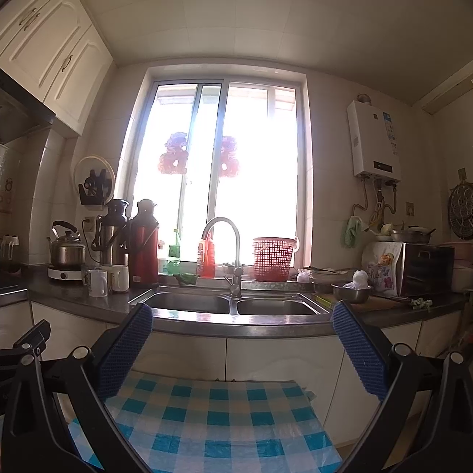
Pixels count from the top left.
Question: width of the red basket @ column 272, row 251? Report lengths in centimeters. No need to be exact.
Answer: I'd estimate 19cm.

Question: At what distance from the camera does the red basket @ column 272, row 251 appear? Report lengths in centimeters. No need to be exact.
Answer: It's about 111cm away.

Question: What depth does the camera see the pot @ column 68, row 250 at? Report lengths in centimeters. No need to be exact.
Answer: I'd say 82cm.

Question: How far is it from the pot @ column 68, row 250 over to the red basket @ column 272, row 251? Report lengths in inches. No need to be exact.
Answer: Estimated: 40in.

